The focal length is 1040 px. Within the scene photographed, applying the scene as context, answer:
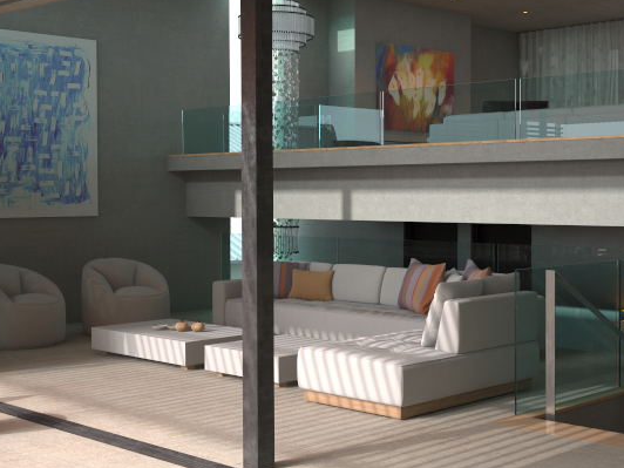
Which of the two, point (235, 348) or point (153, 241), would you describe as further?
point (153, 241)

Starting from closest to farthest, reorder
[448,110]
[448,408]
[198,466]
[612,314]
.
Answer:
1. [198,466]
2. [448,408]
3. [612,314]
4. [448,110]

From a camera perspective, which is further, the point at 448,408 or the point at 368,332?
the point at 368,332

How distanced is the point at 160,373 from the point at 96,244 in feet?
13.0

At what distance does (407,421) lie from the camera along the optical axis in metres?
6.78

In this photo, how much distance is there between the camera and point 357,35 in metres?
14.5

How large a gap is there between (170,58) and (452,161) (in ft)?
15.5

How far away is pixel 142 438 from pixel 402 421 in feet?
5.48

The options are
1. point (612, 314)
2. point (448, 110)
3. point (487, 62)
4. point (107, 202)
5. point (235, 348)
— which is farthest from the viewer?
point (487, 62)

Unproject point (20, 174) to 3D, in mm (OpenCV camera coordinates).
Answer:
(-3208, -662, 11568)

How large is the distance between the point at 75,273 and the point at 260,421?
699cm

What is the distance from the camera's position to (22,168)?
11.6 meters

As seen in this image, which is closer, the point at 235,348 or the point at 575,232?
the point at 235,348

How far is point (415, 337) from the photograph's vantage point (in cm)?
782

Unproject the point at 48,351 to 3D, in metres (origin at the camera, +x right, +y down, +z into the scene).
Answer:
(-2.49, 1.11, 9.98)

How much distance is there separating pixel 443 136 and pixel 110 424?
184 inches

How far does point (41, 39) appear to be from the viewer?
11695mm

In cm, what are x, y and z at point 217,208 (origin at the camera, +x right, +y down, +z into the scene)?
(-115, -32, 1274)

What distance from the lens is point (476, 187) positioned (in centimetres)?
989

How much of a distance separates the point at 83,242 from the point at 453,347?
245 inches

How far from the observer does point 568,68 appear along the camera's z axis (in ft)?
56.8

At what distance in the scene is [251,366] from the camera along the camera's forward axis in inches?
221

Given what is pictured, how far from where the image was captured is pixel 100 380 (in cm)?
839
